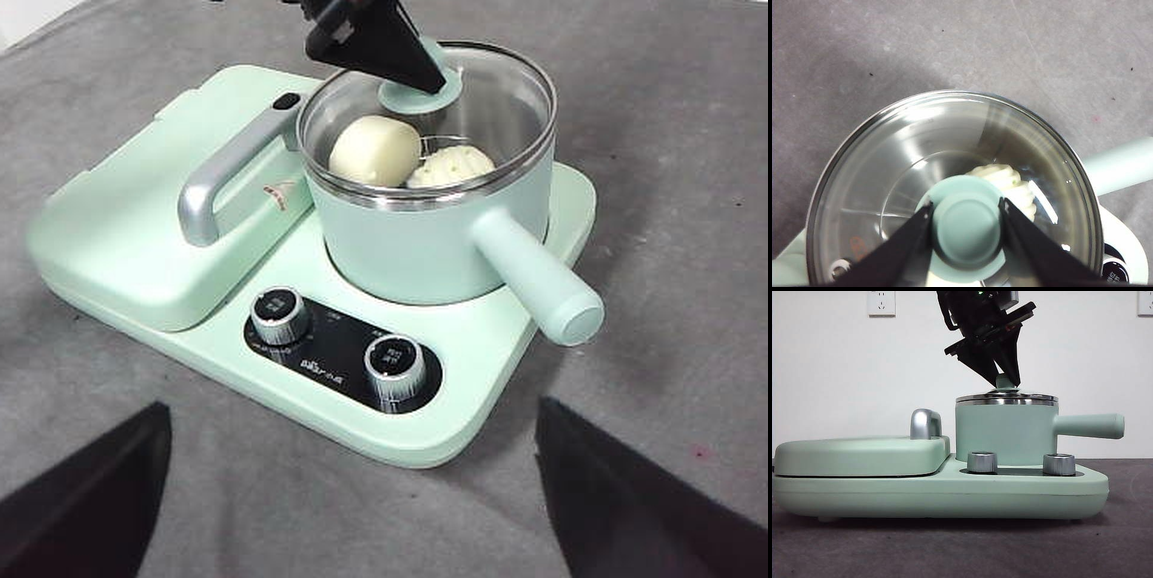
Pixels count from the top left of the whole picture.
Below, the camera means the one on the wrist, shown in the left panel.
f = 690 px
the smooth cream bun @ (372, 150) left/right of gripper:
right
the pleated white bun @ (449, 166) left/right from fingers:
60 millimetres to the right
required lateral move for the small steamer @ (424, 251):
right
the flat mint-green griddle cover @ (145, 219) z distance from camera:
485 millimetres
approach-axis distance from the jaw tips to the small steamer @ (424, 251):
265 millimetres
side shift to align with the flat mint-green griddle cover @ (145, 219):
143 millimetres to the left
